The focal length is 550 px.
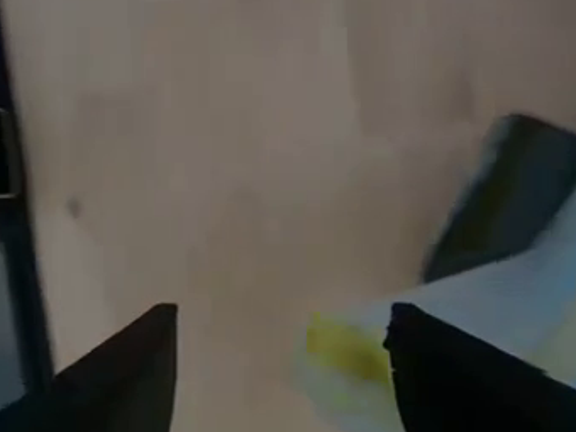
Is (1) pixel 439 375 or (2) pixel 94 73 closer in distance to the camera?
(1) pixel 439 375

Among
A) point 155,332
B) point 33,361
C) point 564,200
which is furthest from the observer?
point 33,361

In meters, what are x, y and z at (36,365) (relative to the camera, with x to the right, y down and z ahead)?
(-0.128, 0.076, 0.266)

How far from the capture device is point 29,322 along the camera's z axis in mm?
266

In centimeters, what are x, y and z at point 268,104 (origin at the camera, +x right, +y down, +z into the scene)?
(-0.9, -4.7, 23.4)

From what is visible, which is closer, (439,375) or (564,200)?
(439,375)

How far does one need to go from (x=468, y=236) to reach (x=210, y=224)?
0.106 metres

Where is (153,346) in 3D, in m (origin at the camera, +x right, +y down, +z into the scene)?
(-0.020, 0.019, 0.079)

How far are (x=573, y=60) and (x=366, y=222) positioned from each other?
0.094m

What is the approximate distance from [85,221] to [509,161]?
0.184 m

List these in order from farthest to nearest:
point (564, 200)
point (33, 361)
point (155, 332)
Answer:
1. point (33, 361)
2. point (564, 200)
3. point (155, 332)

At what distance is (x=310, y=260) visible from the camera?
23.5 centimetres

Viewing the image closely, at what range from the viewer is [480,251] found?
8.48 inches

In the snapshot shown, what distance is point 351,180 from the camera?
0.229 meters

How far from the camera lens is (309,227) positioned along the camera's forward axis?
234mm

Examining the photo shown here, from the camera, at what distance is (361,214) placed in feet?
0.753

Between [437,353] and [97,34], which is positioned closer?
[437,353]

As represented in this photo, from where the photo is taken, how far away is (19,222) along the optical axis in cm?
26.1

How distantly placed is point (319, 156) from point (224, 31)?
0.068m

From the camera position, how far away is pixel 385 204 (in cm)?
22.7

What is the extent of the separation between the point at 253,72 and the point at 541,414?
193mm

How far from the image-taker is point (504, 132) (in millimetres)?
214
